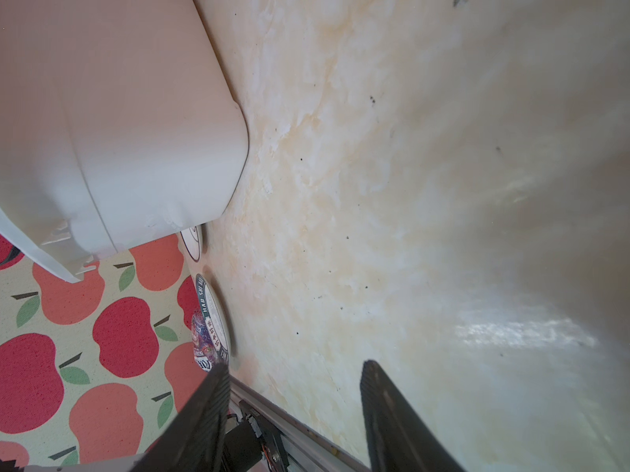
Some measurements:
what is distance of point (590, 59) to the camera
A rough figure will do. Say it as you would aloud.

Eight centimetres

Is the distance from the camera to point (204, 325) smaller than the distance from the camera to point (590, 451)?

No

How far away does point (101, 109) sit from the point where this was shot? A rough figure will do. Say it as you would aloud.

Seventeen centimetres

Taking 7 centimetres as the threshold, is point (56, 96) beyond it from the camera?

Yes

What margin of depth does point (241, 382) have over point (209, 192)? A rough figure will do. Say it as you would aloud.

Twenty-six centimetres

